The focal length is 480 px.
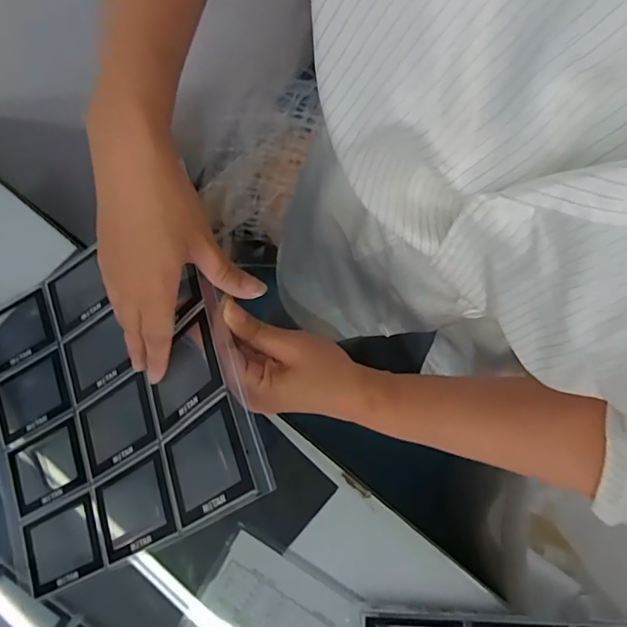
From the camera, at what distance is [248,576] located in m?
0.440

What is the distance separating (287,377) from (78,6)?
636mm

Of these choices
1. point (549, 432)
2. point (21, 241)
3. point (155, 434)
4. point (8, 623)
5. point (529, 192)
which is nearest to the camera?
point (529, 192)

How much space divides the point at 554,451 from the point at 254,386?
0.199m

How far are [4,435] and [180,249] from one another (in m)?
0.293

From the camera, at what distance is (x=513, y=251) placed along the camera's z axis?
0.236 metres

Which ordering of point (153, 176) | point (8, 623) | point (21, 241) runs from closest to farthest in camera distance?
point (153, 176) → point (8, 623) → point (21, 241)

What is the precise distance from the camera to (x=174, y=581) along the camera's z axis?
0.444m

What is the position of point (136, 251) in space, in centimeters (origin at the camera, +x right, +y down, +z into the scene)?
(-11.4, -4.0, 29.9)

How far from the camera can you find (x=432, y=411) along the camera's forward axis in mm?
339

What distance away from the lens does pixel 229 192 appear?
2.814 feet

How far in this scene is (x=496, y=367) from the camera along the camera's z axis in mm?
400

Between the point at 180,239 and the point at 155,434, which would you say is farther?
the point at 155,434

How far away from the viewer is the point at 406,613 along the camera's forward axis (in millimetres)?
432

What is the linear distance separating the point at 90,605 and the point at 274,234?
1.955ft

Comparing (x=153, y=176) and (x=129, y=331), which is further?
(x=129, y=331)

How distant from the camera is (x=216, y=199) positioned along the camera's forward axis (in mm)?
851

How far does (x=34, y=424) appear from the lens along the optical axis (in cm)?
42.9

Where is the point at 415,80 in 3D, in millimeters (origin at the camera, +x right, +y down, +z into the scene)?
(41, -94, 191)

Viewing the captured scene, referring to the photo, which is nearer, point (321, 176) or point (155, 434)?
point (155, 434)

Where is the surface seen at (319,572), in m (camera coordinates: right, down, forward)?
(0.005, 0.239, 0.443)

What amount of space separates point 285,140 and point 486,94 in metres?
0.734

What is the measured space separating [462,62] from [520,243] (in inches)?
3.44
